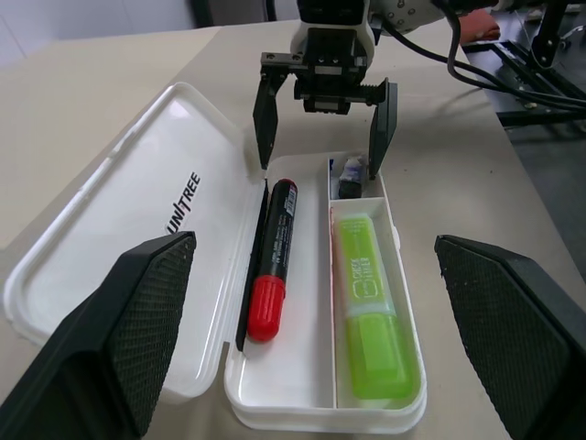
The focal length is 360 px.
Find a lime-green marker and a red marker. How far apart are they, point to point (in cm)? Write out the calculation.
Lime-green marker: at (381, 375), depth ~ 15.5 cm
Red marker: at (267, 300), depth ~ 19.1 cm
Offset across the image ~ 5.7 cm
Depth offset = 19.1 - 15.5 = 3.6 cm
Distance = sqrt(offset across the image**2 + depth offset**2) = sqrt(5.7**2 + 3.6**2) = 6.7 cm
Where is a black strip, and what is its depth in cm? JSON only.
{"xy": [255, 254], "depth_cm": 22.2}
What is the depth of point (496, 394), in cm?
7.3
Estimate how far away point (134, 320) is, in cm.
6.5
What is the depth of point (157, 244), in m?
0.086
